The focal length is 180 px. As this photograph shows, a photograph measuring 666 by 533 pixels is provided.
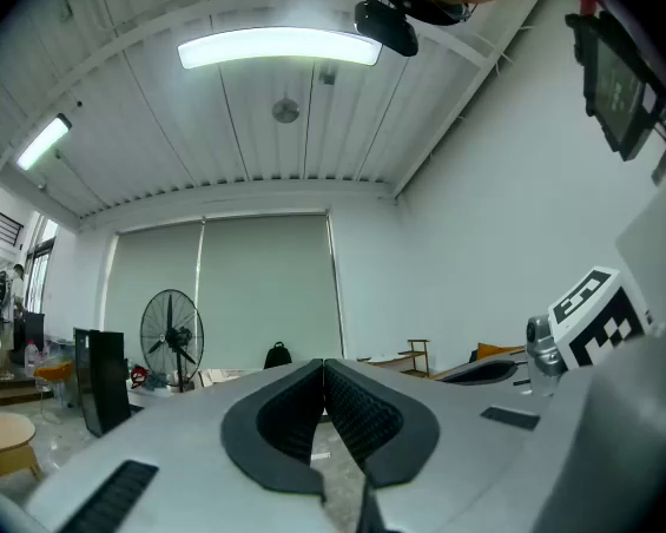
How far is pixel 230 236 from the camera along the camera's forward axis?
1.97 m

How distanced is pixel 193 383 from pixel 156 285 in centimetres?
128.0

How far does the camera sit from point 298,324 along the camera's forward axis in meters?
1.84

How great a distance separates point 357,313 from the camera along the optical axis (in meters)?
1.82

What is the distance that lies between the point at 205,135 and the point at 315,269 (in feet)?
5.97

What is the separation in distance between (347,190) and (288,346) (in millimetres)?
1978

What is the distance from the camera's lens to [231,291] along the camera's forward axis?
178.4 centimetres

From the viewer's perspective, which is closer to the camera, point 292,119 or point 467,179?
point 292,119

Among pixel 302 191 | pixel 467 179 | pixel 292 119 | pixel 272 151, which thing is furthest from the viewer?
pixel 302 191

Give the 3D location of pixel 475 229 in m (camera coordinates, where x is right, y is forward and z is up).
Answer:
(1.267, 1.350, 0.335)

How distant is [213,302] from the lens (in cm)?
170.5

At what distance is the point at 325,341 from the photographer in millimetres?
1843

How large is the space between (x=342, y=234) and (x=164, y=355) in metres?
2.12

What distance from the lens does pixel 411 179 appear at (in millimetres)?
2116

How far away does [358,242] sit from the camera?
6.853 feet

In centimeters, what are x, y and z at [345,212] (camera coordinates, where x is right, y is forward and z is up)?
(16.7, 218.9, 67.5)

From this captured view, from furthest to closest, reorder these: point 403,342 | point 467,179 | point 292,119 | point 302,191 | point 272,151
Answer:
point 302,191 → point 403,342 → point 272,151 → point 467,179 → point 292,119

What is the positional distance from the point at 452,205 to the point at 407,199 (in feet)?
2.45

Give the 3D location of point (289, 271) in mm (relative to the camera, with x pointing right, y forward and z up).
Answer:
(-500, 1992, -60)

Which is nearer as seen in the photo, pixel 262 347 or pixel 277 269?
pixel 262 347

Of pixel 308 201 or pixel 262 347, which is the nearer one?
pixel 262 347

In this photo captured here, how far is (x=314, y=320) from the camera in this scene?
1.89 metres

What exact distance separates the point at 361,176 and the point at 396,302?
162.7 centimetres
